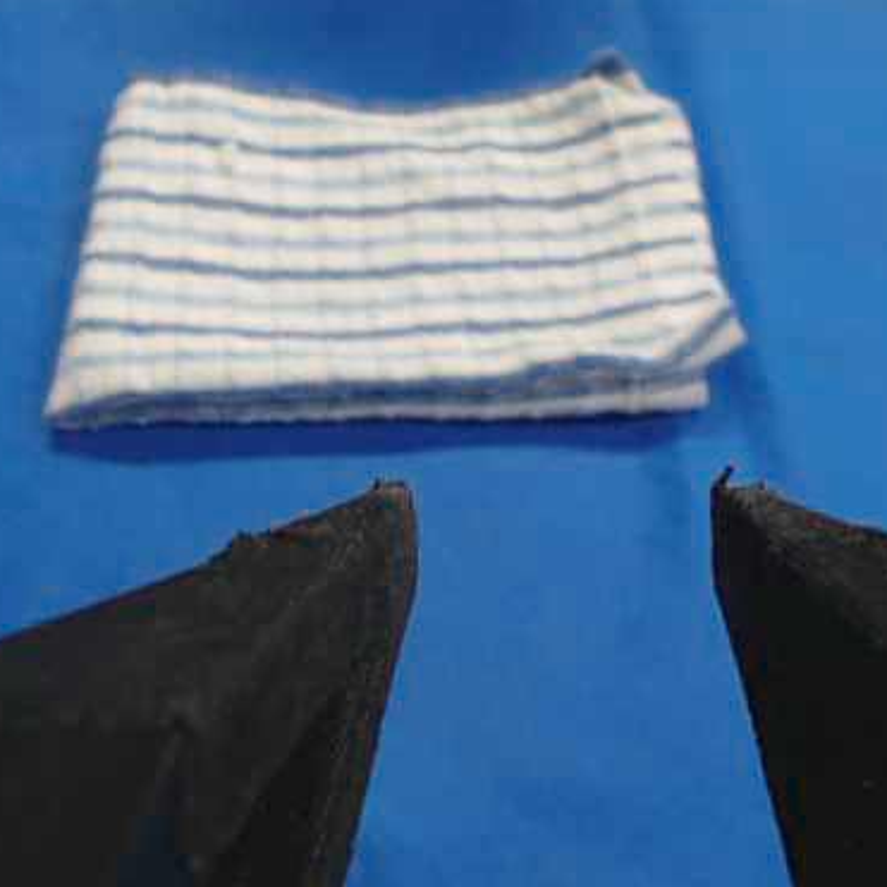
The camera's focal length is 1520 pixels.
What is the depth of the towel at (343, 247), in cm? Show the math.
Real size ≈ 18.3 cm
Edges: (82, 260), (708, 231)
Apparent size = √((708 − 82)² + (260 − 231)²) = 627 px
Distance = focal length × real size ÷ apparent size = 1520 × 18.3 ÷ 627 = 44.4 cm
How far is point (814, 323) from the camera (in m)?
0.455
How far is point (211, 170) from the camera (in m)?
0.468
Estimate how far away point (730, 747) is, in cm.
35.2
